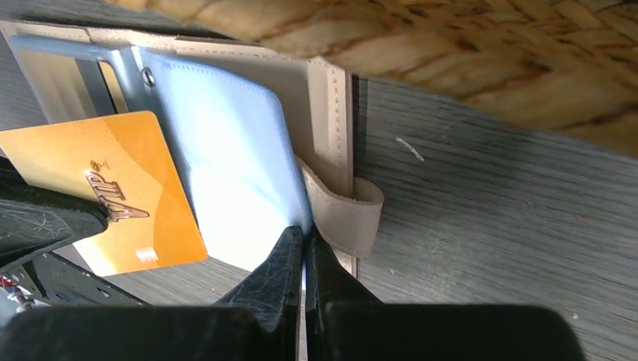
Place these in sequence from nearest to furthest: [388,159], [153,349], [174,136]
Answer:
1. [153,349]
2. [388,159]
3. [174,136]

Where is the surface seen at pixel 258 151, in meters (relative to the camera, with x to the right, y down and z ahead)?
(-0.020, -0.010, 0.133)

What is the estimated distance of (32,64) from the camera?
16.2 cm

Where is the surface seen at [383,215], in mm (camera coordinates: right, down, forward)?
(21, 12, 132)

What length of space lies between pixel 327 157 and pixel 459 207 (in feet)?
0.137

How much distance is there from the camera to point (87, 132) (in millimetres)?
142

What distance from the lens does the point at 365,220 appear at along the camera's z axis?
4.94 inches

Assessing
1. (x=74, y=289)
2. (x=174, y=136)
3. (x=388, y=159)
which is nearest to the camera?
(x=388, y=159)

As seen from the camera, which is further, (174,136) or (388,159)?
(174,136)

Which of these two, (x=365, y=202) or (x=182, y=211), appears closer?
(x=365, y=202)

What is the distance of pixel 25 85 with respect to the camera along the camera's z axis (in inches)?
7.69

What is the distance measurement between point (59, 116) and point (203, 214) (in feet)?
0.251

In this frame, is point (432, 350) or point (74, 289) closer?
point (432, 350)

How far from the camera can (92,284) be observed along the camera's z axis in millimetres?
313

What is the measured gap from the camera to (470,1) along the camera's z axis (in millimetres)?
79

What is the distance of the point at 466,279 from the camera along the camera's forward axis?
0.429 feet

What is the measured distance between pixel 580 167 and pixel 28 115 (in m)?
0.248

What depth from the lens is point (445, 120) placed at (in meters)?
0.105

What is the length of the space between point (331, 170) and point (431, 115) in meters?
0.035

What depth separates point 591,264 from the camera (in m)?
0.107

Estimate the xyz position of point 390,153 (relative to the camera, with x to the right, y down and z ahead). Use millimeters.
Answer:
(21, -8, 118)

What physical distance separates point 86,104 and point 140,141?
3.4 centimetres

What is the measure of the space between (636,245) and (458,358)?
3.75 inches
